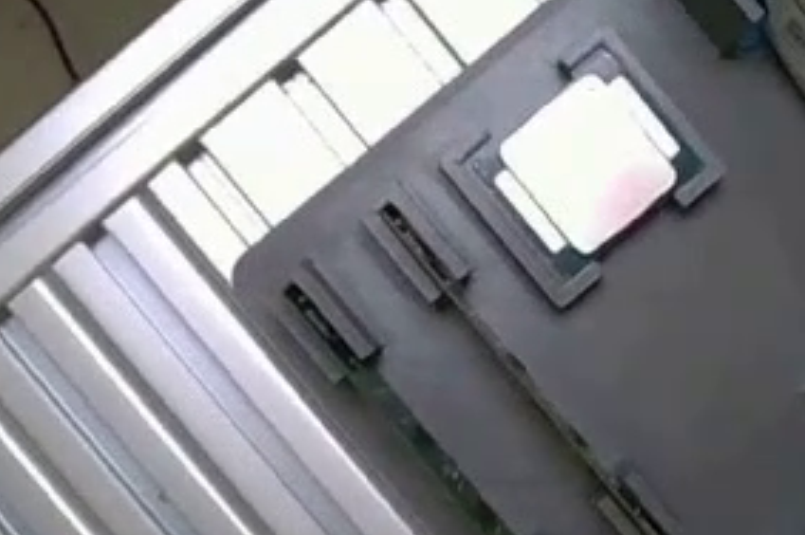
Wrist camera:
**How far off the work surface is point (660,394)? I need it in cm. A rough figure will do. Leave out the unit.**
0

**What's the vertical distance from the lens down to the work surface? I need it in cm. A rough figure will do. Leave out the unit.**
35

